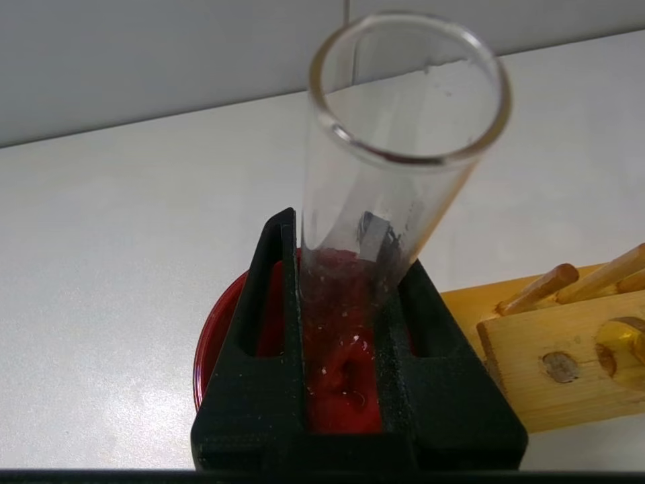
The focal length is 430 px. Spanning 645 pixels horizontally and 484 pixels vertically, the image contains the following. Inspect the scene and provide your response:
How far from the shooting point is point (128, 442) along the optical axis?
209mm

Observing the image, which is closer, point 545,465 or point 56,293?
point 545,465

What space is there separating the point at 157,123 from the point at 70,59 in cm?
6.4

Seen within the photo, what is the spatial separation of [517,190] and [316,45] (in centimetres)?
14.6

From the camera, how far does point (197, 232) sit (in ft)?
0.832

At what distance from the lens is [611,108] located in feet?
0.910

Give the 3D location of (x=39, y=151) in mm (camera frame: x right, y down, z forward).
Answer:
(-194, -62, 281)

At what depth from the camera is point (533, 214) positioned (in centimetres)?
25.1

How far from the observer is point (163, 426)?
212mm

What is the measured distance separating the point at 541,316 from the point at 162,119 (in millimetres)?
254

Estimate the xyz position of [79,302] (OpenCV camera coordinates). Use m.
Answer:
(-0.139, 0.035, 0.238)

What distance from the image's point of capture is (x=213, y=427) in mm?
69

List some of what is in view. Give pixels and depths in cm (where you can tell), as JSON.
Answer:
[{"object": "dark red cup", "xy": [211, 336], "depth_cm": 14.2}, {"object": "clear test tube", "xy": [403, 135]}]

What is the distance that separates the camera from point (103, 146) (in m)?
0.280

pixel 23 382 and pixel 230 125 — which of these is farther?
pixel 230 125

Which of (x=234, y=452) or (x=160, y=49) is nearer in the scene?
(x=234, y=452)

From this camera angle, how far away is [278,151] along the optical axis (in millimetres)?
273

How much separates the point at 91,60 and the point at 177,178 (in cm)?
8.2
